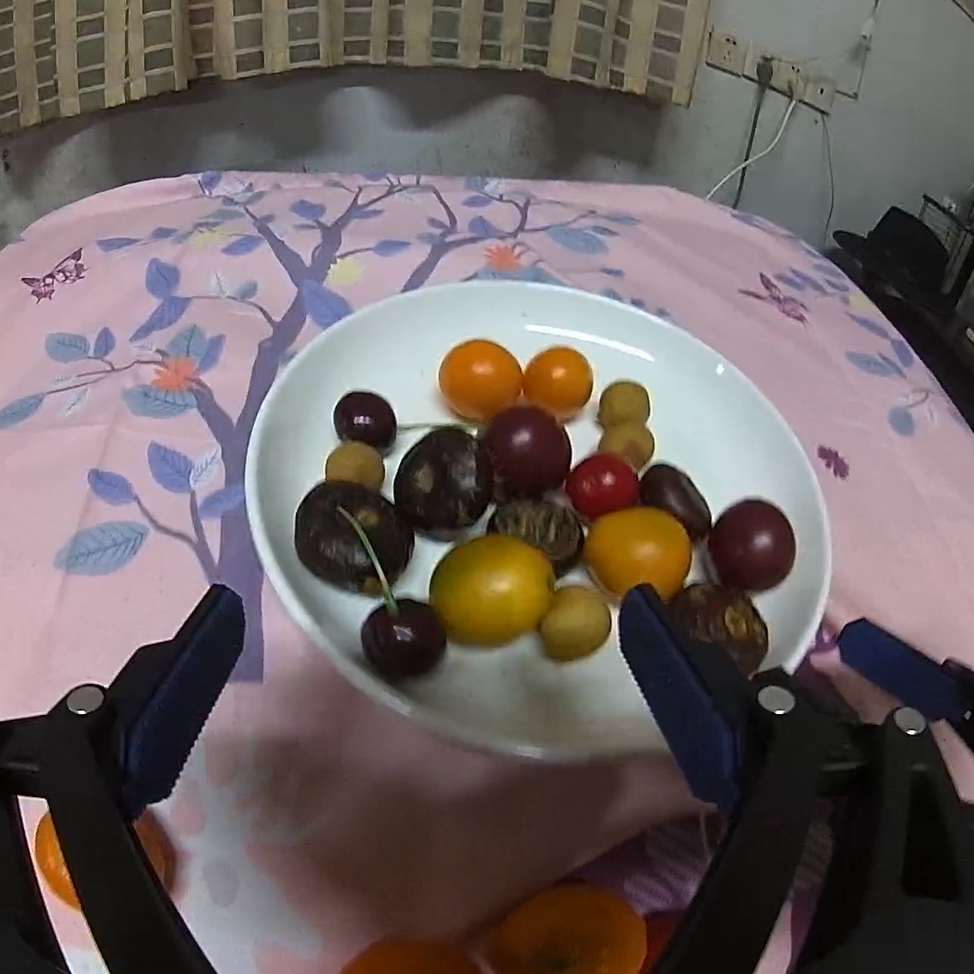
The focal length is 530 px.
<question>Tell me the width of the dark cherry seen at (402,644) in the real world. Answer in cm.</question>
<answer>2.5cm</answer>
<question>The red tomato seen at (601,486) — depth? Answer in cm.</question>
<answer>19.8cm</answer>
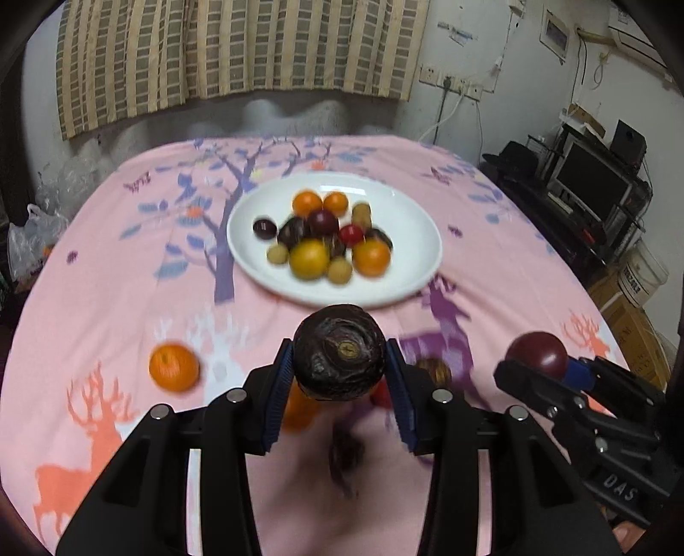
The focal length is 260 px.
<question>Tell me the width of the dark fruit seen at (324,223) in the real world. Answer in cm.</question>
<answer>3.3cm</answer>
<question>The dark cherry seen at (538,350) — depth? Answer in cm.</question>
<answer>10.0cm</answer>
